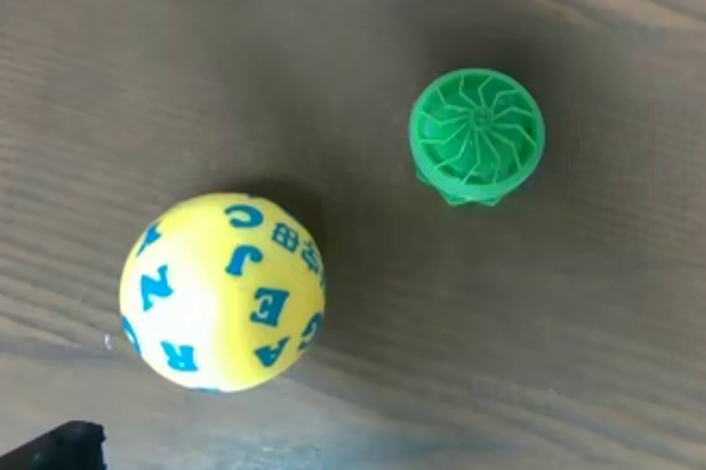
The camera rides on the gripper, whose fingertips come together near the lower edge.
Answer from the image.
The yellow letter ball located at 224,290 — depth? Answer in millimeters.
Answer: It's roughly 205 mm from the lens.
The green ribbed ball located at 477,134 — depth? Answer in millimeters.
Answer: It's roughly 261 mm from the lens.
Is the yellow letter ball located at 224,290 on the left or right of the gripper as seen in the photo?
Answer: Easy: left.
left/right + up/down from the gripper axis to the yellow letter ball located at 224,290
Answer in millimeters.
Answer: It's 60 mm to the left and 38 mm down.
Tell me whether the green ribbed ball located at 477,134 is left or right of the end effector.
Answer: Easy: right.
